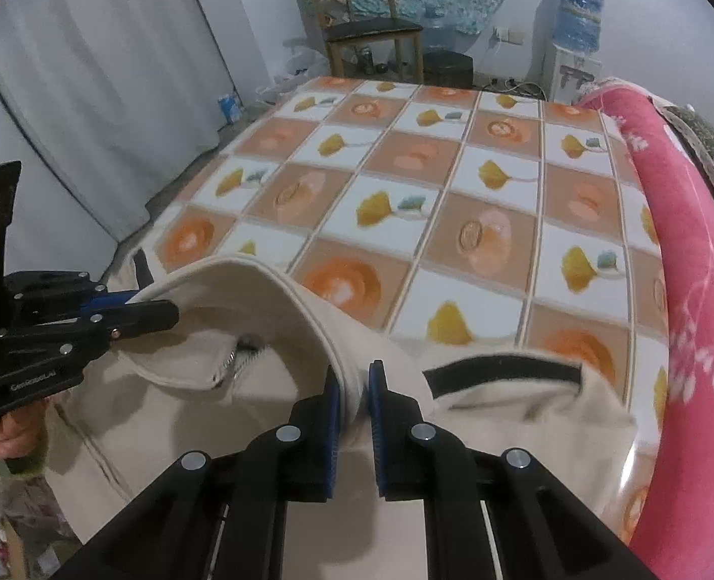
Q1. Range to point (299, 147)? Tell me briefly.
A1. Point (299, 147) sits about 0.375 meters away.

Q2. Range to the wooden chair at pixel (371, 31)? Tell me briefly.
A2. The wooden chair at pixel (371, 31) sits about 0.935 meters away.

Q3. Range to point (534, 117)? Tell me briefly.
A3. Point (534, 117) sits about 0.338 meters away.

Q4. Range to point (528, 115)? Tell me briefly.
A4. Point (528, 115) sits about 0.344 meters away.

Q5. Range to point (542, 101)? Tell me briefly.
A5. Point (542, 101) sits about 0.352 meters away.

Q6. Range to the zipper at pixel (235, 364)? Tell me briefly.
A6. The zipper at pixel (235, 364) sits about 0.161 meters away.

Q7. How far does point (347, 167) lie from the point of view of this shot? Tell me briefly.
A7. Close to 0.338 meters.

